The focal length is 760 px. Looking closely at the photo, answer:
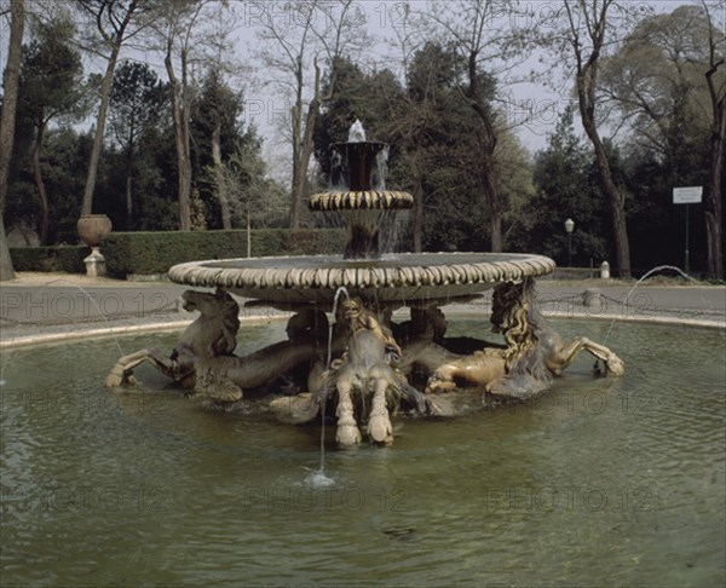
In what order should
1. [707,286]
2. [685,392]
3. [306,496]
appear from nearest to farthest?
[306,496] < [685,392] < [707,286]

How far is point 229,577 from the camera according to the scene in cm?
387

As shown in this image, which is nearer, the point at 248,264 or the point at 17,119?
the point at 248,264

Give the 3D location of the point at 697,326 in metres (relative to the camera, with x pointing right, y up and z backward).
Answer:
(5.37, -0.51, -12.26)

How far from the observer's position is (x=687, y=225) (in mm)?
27156

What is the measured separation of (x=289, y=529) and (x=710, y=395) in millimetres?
5204

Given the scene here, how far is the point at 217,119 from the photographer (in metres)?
40.4

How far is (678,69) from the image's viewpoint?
108ft

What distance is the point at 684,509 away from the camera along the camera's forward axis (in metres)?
4.64

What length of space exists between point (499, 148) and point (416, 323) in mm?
34715

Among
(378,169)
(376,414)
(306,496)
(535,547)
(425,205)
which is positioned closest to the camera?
(535,547)

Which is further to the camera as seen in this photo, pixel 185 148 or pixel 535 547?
pixel 185 148

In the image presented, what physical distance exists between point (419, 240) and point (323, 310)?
25.7 meters

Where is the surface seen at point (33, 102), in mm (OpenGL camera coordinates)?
(-16402, 9540, -38000)

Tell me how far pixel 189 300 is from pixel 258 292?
3.64 feet

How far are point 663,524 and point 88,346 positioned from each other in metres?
9.25

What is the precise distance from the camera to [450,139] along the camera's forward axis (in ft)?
112

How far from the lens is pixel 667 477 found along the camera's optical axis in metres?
5.27

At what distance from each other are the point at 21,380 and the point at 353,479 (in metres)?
5.53

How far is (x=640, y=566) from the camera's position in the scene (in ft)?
12.8

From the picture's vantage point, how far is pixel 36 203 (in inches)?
1716

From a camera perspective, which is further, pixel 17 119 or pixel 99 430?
pixel 17 119

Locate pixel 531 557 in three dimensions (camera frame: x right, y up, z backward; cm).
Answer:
(89, -139, -402)
